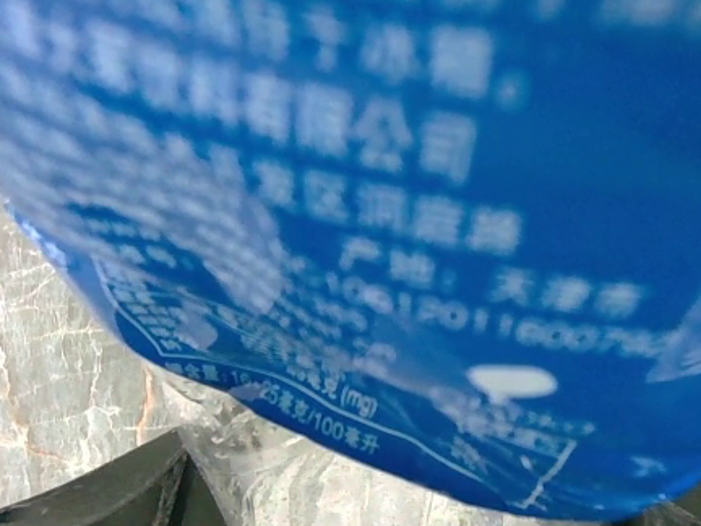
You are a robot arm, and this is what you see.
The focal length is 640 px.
How far is pixel (378, 452) from me, looking through this camera? In cm, please.

7.4cm

How far is pixel (367, 392) from me, looking through this camera? In cm, please.

6.7cm

How far is pixel (367, 374) from me, looking through this camera? In cm, please.

6.4cm

How far is pixel (257, 447) from me, looking through this camera? In cm, please.

9.9cm

